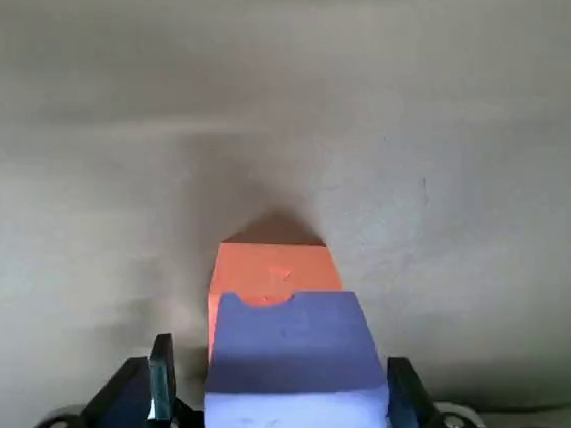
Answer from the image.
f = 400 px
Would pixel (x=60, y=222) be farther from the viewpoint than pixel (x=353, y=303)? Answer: yes
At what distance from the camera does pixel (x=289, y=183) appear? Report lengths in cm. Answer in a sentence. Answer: The image puts pixel (x=289, y=183) at a depth of 22.1 cm.
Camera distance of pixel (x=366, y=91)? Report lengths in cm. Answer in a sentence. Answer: The depth of pixel (x=366, y=91) is 20.8 cm.
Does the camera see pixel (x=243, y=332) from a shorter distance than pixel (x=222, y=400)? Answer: no
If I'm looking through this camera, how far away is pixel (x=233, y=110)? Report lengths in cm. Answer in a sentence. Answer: Pixel (x=233, y=110) appears at a camera distance of 20.7 cm.
